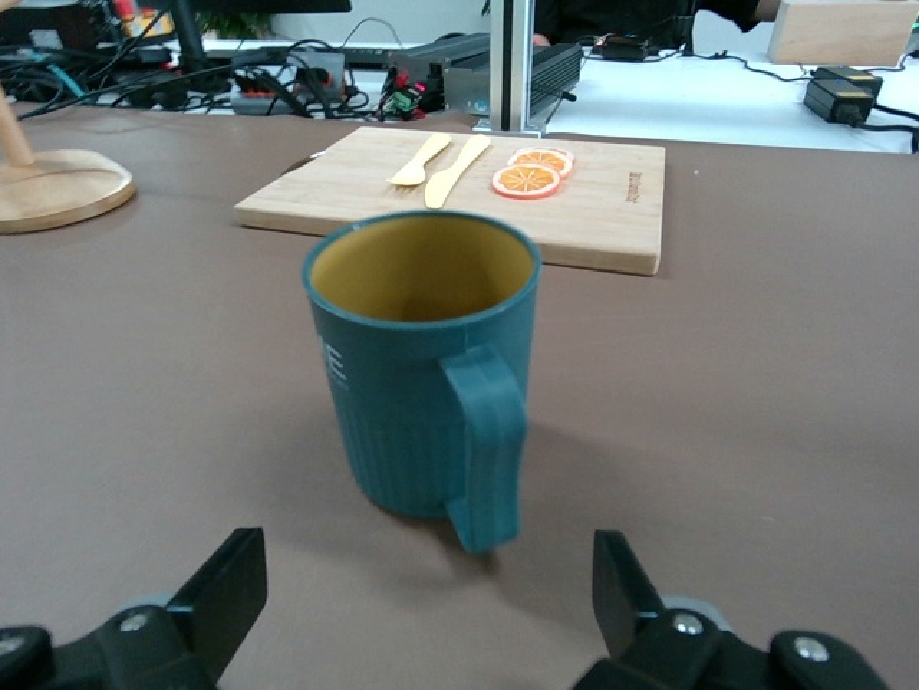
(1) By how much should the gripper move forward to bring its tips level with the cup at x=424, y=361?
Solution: 0.8 centimetres
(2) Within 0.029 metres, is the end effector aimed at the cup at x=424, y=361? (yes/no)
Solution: No
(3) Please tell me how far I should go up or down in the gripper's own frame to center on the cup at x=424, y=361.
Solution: 5.9 centimetres up
